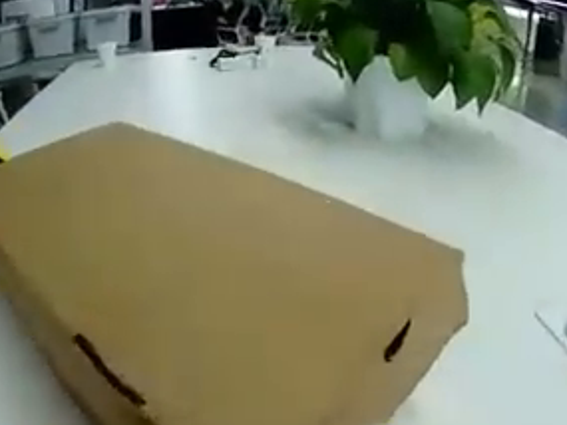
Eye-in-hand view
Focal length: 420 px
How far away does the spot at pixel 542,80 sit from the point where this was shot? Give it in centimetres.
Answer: 425.1
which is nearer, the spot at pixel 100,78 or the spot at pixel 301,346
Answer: spot at pixel 301,346
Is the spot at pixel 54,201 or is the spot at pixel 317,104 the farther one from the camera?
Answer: spot at pixel 317,104
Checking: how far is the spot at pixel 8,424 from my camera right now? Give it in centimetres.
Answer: 17.4
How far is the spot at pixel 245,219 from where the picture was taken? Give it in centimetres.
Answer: 19.6
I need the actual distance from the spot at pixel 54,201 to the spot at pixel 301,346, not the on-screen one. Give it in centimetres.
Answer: 16.4
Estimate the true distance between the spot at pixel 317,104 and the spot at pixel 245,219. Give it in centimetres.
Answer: 63.9
